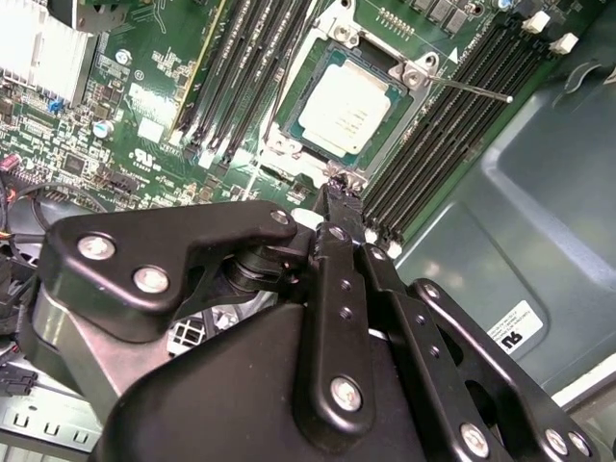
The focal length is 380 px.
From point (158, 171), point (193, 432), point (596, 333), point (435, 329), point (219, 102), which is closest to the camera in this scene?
point (193, 432)

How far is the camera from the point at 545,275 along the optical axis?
6.45 inches

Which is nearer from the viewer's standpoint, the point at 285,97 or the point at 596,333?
the point at 596,333

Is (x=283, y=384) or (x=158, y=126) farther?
(x=158, y=126)

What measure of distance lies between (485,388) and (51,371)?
0.102m

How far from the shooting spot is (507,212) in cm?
20.1

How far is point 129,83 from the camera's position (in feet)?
0.709

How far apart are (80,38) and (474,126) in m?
0.225

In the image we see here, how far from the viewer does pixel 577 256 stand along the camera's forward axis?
15.5 cm

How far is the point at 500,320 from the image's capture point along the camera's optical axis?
174 mm

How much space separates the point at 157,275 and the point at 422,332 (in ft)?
0.198

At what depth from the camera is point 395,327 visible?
93mm

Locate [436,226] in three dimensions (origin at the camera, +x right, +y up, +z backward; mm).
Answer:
(87, 2, -255)

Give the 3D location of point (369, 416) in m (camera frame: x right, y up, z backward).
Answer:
(0.010, -0.031, -0.062)

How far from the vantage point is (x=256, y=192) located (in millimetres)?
253

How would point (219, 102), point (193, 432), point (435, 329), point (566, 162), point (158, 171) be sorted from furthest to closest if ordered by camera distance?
point (158, 171) → point (219, 102) → point (566, 162) → point (435, 329) → point (193, 432)

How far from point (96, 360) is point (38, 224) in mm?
243

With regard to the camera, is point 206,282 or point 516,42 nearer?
point 206,282

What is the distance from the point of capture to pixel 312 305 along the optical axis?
8.6 centimetres

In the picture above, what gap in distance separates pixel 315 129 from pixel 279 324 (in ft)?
0.532

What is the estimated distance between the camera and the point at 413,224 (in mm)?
264

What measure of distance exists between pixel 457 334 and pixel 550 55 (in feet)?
0.565

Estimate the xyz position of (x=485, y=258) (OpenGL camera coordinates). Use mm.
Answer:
(95, -16, -200)
